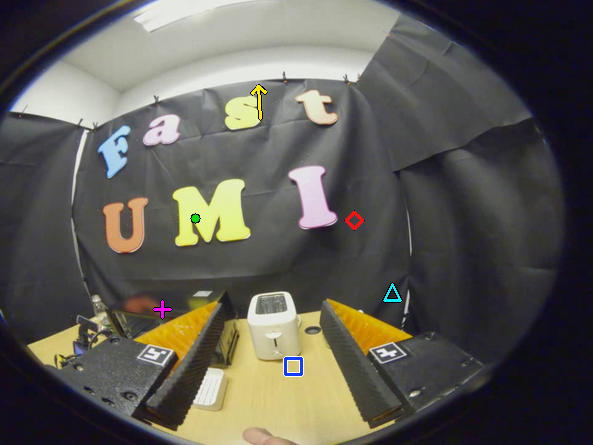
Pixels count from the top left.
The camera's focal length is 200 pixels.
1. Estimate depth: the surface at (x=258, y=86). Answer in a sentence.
I'd estimate 33.9 inches.
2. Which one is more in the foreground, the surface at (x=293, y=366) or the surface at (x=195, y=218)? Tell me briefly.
The surface at (x=293, y=366), I think.
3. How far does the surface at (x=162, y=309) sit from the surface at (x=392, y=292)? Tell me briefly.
36.5 inches or so.
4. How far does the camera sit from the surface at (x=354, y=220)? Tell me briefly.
33.5 inches, roughly.
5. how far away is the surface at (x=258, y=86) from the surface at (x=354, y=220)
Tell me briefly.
38.1 inches or so.
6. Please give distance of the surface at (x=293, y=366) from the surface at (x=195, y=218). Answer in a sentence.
I'd say 29.8 inches.
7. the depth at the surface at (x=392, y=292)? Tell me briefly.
Roughly 32.3 inches.
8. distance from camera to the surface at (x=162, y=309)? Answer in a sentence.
The camera is 15.0 inches from the surface at (x=162, y=309).
